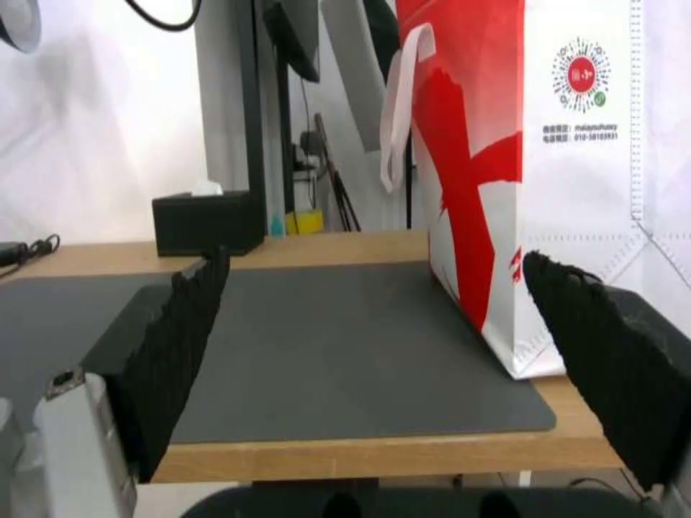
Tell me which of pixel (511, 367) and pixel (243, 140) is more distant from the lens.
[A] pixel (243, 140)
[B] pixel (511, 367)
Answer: [A]
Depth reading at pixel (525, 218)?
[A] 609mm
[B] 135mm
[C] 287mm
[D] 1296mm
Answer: [C]
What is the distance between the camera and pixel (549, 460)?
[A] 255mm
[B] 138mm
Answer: [A]
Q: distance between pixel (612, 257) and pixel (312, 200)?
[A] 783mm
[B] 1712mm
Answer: [B]
